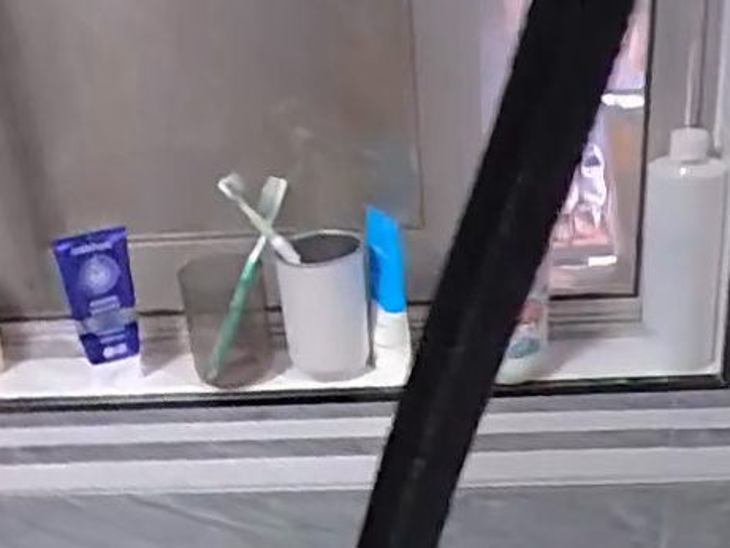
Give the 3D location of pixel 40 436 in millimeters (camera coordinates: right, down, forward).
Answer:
(-305, 153, 882)

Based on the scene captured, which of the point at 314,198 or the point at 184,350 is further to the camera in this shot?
the point at 314,198

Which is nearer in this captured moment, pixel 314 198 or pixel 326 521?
pixel 326 521

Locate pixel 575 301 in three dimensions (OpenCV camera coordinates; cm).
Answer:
(21.2, 2.8, 91.9)

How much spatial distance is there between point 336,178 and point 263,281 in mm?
257

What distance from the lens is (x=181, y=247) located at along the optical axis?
922mm

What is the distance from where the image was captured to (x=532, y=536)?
891mm

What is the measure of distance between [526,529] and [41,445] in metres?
0.47

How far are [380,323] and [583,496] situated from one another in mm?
255

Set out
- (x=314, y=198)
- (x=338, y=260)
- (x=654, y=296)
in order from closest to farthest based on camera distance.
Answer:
1. (x=338, y=260)
2. (x=654, y=296)
3. (x=314, y=198)

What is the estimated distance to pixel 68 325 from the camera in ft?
3.05

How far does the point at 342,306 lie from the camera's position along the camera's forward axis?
2.653ft

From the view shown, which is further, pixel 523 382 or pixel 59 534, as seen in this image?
pixel 59 534

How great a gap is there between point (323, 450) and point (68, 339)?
0.933ft

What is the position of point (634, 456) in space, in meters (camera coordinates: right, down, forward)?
(0.251, 0.171, 0.851)

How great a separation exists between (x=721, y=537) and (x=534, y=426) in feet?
0.72

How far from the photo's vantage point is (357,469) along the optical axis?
870 mm

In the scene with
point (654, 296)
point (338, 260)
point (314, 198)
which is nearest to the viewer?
point (338, 260)

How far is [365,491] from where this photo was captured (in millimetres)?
868

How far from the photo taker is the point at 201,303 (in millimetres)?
844

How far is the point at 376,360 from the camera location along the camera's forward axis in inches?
34.50

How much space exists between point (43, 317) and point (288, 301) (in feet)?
0.88

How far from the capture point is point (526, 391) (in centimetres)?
83.0
